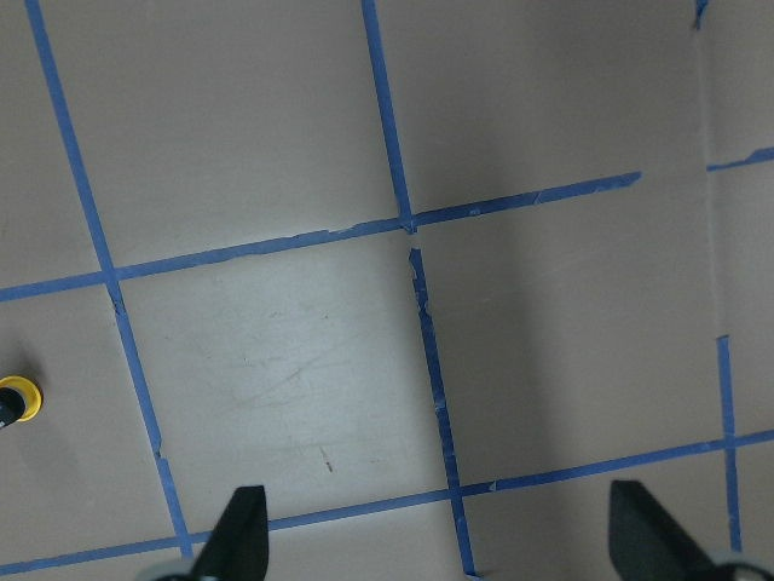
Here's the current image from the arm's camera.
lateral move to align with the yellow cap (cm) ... left by 30.6
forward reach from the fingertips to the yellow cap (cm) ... 29.3
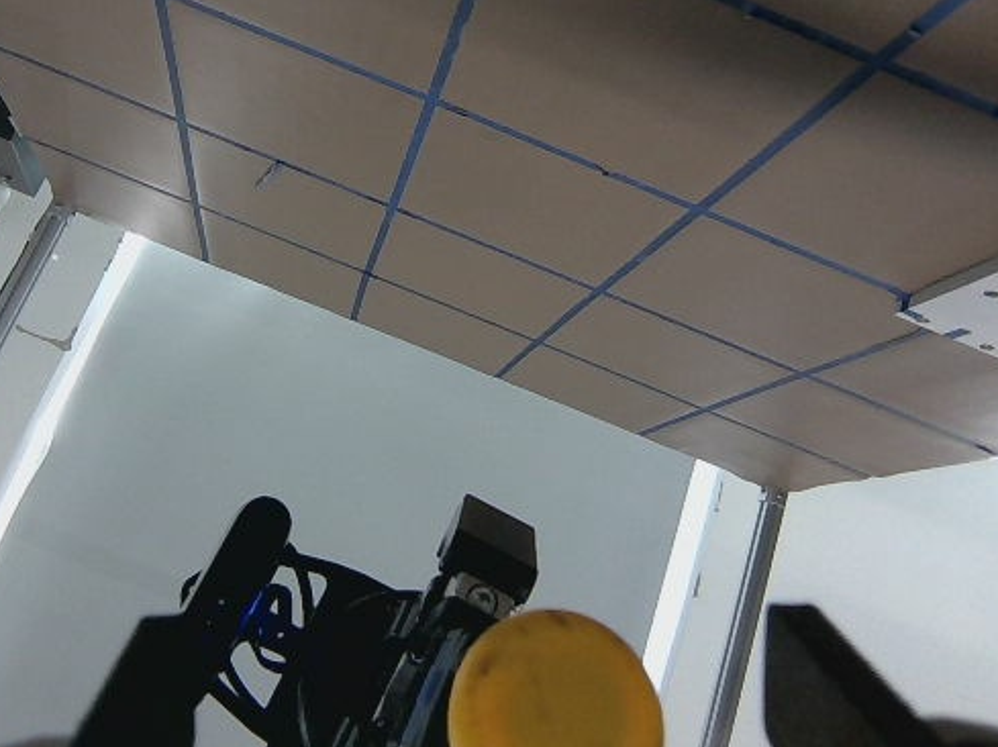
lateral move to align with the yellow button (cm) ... right by 1.6
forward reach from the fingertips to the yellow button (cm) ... 1.5
